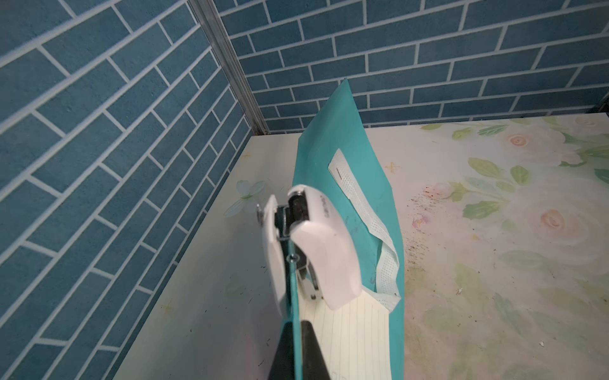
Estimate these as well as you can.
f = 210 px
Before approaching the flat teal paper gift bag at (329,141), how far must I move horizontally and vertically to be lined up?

27 millimetres to the right, 51 millimetres up.

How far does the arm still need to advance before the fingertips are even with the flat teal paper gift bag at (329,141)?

121 millimetres.

